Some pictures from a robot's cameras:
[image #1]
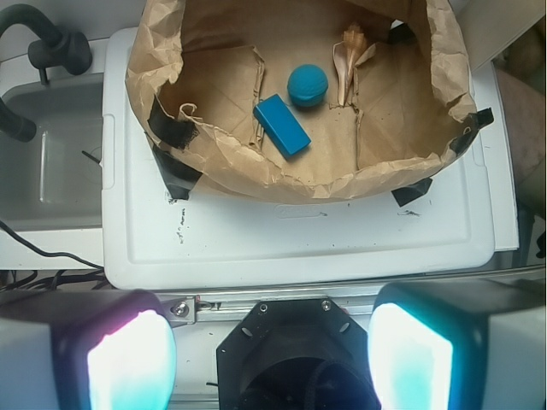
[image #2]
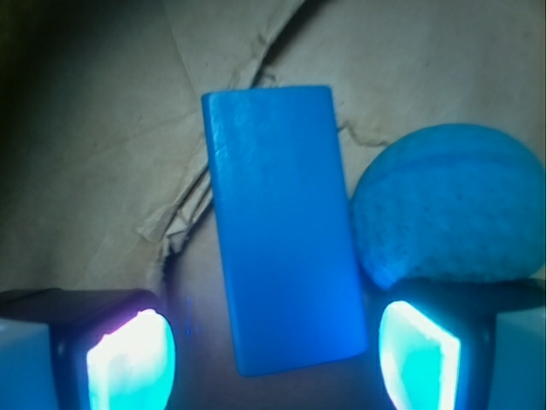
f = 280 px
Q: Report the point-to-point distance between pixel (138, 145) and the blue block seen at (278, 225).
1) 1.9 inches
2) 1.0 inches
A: 1) 1.9 inches
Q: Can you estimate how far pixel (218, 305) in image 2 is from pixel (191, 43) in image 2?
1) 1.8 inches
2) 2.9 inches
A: 2) 2.9 inches
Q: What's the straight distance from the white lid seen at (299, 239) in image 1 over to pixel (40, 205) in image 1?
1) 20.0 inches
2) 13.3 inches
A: 2) 13.3 inches
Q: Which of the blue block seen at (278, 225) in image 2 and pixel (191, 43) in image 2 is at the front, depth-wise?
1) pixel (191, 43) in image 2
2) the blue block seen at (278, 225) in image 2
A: 2) the blue block seen at (278, 225) in image 2
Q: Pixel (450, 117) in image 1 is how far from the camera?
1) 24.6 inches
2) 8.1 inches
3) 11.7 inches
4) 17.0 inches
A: 2) 8.1 inches
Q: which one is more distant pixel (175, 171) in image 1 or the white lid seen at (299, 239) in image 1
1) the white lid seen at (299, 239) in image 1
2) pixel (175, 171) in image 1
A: 1) the white lid seen at (299, 239) in image 1
